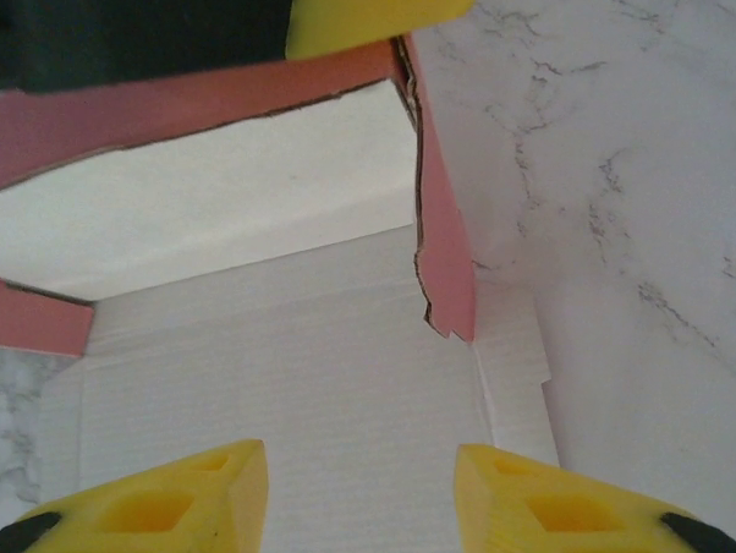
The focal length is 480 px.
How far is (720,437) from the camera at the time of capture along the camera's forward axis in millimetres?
160

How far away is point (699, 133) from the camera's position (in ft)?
0.615

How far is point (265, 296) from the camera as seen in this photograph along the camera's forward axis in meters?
0.220

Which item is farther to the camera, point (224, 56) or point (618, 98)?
point (618, 98)

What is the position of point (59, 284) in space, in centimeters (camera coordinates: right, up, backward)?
(-14.4, -0.4, -21.9)

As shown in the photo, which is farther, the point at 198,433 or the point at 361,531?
the point at 198,433

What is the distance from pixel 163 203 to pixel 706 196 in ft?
0.647

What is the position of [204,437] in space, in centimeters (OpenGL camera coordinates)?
(-7.2, -7.1, -21.0)

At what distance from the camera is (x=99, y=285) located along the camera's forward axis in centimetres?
22.8

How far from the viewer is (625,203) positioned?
188 millimetres

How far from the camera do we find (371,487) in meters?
0.186

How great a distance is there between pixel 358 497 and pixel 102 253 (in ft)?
0.468

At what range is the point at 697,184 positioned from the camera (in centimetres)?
18.3

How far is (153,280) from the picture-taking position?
232 mm

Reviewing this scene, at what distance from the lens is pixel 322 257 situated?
0.218 meters

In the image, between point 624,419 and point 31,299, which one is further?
point 31,299

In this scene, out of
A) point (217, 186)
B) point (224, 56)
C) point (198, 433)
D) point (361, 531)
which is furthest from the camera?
point (198, 433)

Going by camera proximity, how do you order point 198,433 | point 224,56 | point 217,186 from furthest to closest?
point 198,433 → point 217,186 → point 224,56

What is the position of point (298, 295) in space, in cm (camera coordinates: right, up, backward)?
(-3.1, -0.9, -21.6)

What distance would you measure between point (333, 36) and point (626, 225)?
161 mm

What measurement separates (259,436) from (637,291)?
0.161 metres

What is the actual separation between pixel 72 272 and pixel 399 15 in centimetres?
19.9

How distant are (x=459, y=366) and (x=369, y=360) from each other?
0.119ft
